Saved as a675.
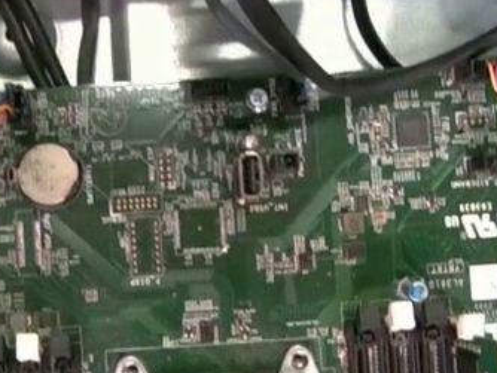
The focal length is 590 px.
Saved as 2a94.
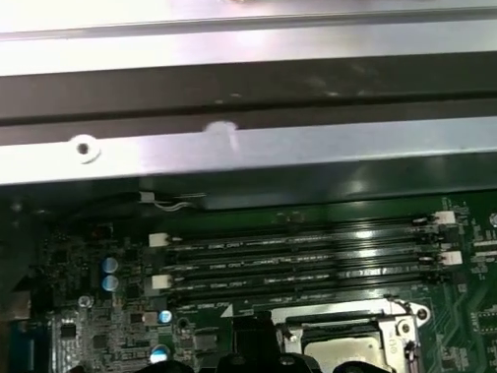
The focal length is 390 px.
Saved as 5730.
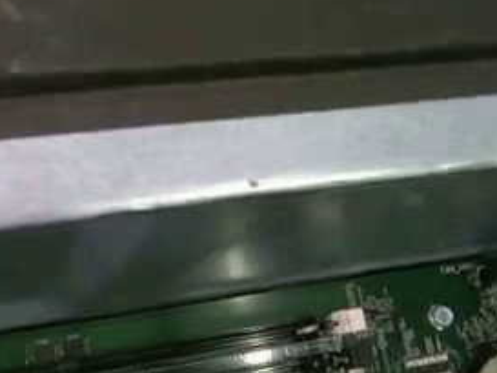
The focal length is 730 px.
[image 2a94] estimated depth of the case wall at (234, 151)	7 cm.
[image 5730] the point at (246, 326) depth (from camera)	21 cm.
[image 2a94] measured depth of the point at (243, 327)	13 cm.
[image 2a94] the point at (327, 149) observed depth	7 cm.
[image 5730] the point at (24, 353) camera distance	19 cm.
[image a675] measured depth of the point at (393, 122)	21 cm.
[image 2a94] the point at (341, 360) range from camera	20 cm.
